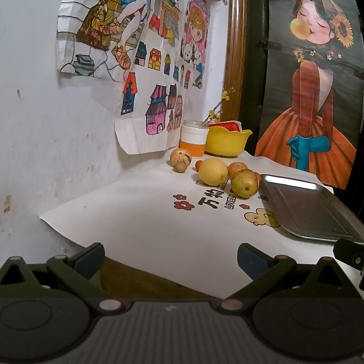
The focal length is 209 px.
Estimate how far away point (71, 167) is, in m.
0.260
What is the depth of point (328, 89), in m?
0.725
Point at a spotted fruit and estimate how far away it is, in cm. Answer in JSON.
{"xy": [180, 156], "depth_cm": 46.6}
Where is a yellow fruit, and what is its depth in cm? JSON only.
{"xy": [213, 171], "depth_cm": 37.9}
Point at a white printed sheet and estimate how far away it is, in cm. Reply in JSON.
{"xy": [157, 224], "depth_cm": 24.7}
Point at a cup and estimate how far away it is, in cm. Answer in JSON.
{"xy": [193, 137], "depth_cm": 58.0}
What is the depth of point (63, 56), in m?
0.182
